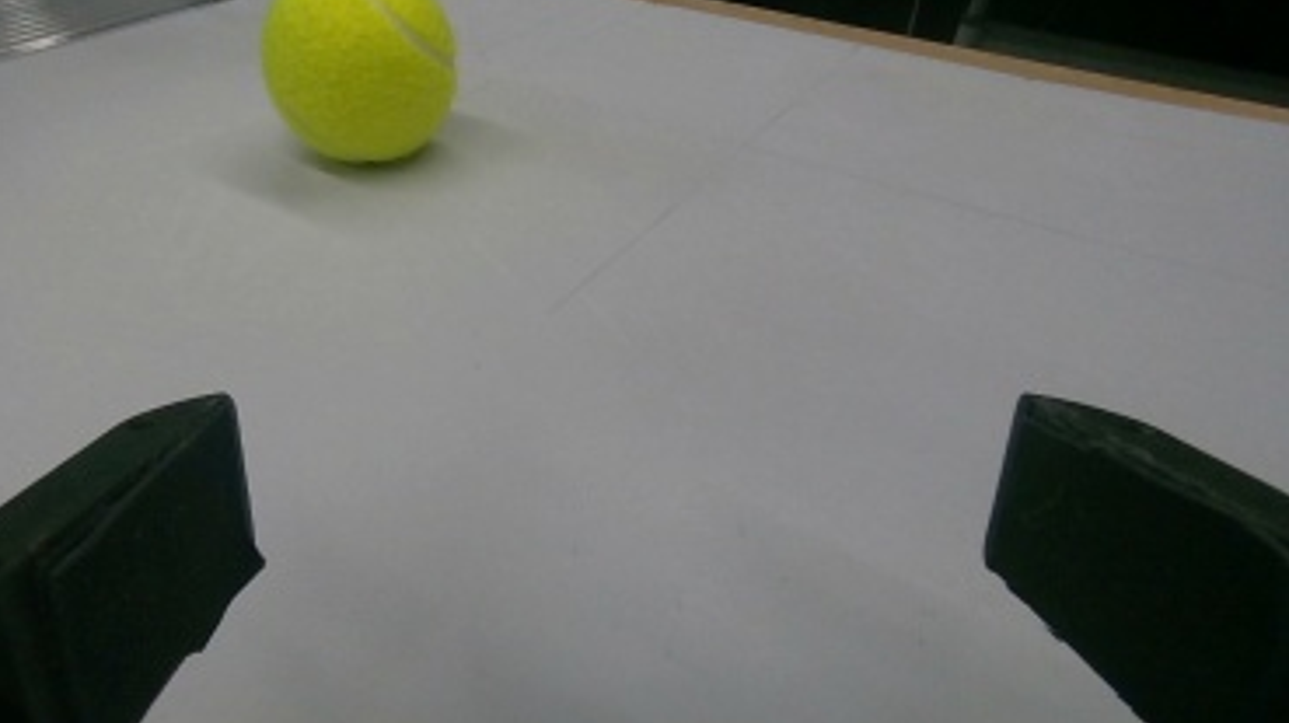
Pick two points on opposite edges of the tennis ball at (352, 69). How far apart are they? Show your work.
True span ≈ 6.2 cm
Opposite edges: (263, 69), (455, 69)
Span in pixels = 455 - 263 = 192 px
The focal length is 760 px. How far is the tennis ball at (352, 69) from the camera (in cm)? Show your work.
Distance = focal length · true span / span in pixels = 760 · 6.2 / 192 = 24.5 cm
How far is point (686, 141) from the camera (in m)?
0.294
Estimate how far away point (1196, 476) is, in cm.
7.0
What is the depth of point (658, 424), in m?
0.179
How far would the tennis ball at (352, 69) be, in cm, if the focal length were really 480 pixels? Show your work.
Distance = focal length · true span / span in pixels = 480 · 6.2 / 192 = 15.5 cm
